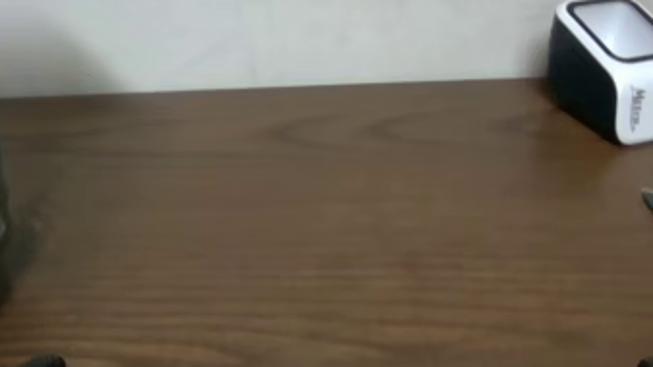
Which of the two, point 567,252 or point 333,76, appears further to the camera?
point 333,76

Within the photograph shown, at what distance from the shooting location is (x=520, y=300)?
13.85 inches

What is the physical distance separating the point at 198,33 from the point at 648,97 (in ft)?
1.281

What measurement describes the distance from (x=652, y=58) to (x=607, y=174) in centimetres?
10.0

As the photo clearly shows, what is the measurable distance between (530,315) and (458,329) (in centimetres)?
4.1

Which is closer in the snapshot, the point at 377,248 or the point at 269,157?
the point at 377,248

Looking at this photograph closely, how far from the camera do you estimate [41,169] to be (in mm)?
494

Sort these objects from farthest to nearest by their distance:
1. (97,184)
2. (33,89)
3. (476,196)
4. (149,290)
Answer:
(33,89)
(97,184)
(476,196)
(149,290)

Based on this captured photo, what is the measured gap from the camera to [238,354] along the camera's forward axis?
32.6 cm

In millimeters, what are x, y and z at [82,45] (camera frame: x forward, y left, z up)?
(587, 227, 129)

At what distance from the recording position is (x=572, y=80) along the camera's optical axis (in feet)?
1.705

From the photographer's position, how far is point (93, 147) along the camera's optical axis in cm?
52.3

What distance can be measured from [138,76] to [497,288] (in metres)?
0.406

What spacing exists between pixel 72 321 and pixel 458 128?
332 millimetres

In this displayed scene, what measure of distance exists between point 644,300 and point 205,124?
1.209 ft

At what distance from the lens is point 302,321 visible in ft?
1.130

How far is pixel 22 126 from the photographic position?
0.559 metres

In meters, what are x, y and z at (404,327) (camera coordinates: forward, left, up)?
(0.338, -0.042, -0.077)

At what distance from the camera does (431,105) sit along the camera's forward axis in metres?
0.572

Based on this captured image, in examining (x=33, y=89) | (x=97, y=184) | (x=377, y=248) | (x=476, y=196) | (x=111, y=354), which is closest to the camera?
(x=111, y=354)

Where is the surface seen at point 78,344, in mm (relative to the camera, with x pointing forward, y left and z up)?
(336, 131, -85)

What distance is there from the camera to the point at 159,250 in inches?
15.86

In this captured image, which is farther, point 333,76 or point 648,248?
point 333,76
